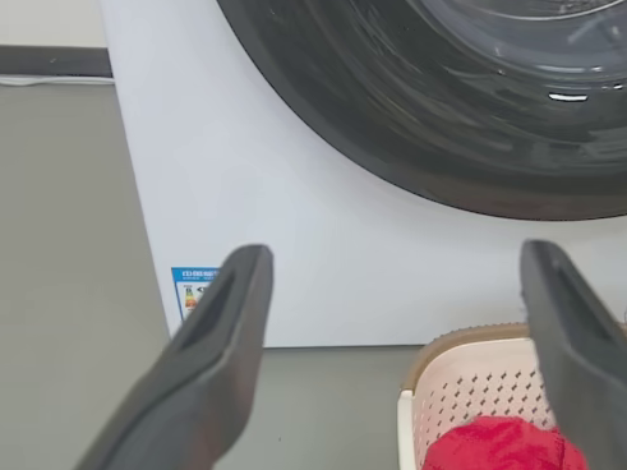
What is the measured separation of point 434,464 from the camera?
0.552 m

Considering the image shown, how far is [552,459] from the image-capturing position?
534 millimetres

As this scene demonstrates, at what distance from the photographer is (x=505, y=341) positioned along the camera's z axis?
1.807 ft

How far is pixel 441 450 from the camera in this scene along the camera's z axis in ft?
1.838

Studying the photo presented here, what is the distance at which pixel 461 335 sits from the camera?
54.1cm

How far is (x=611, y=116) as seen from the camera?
479mm

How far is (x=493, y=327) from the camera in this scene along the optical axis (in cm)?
54.7

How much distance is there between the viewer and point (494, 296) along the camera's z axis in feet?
2.122

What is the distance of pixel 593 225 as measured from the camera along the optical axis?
584mm
